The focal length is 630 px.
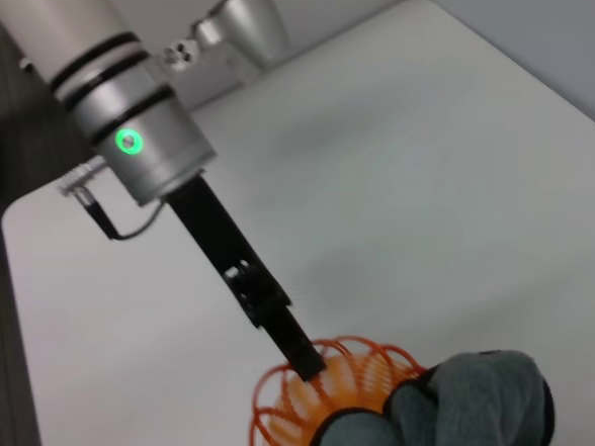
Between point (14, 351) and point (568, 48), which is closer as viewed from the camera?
point (568, 48)

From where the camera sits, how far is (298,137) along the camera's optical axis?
0.571m

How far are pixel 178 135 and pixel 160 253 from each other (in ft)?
0.859

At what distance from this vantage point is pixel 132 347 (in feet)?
1.673

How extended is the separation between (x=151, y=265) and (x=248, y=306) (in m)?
0.252

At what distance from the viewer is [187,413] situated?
0.478m

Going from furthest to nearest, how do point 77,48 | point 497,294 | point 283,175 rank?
point 283,175
point 497,294
point 77,48

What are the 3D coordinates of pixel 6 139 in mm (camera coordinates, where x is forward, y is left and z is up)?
(1516, 708, 205)

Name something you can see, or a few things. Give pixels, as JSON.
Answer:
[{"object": "green ring light", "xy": [131, 140]}]

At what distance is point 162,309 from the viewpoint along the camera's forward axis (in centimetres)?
51.9

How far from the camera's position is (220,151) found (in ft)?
1.912

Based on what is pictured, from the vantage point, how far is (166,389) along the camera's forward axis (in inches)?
19.25

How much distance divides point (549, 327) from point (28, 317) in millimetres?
420

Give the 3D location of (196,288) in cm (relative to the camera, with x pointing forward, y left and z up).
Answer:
(52.1, 8.4, -5.5)

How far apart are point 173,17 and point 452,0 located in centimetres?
27.9

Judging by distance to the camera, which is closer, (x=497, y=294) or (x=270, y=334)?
(x=270, y=334)

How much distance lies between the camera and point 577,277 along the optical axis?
0.463 metres

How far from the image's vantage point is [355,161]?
0.546 metres
